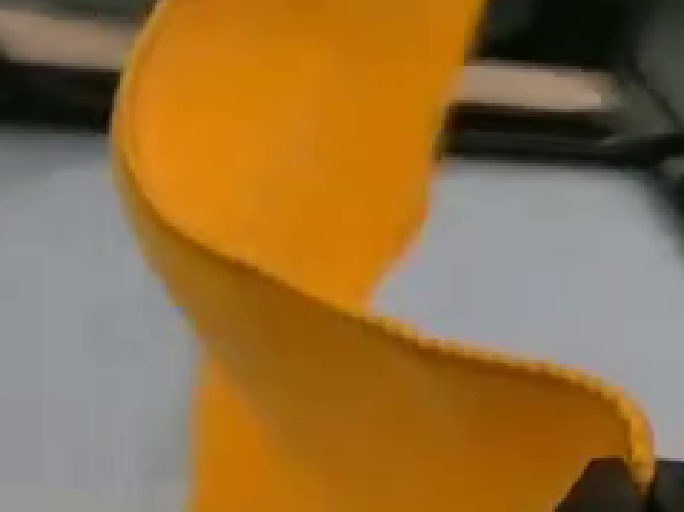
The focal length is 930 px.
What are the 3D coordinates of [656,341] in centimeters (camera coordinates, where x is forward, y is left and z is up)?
(66.4, -23.4, -6.3)

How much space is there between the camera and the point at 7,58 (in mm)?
770

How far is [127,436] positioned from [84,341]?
0.081 meters

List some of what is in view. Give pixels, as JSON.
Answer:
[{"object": "towel", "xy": [327, 330]}]

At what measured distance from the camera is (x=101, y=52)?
86.1 cm

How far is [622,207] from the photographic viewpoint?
81.0cm

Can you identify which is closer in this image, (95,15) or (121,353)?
(121,353)

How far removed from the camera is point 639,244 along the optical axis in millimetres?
764

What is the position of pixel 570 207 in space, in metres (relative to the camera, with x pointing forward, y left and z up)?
(0.797, -0.199, 0.044)

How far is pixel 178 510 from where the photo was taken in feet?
1.665

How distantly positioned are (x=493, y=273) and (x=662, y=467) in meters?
0.616

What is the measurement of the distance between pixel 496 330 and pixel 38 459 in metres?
0.298

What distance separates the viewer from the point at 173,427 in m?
0.553

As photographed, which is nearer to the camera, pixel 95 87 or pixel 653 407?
pixel 653 407

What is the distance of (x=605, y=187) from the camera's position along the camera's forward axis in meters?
0.833

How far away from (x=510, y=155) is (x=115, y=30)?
0.366m

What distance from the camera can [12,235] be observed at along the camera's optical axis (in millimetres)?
668
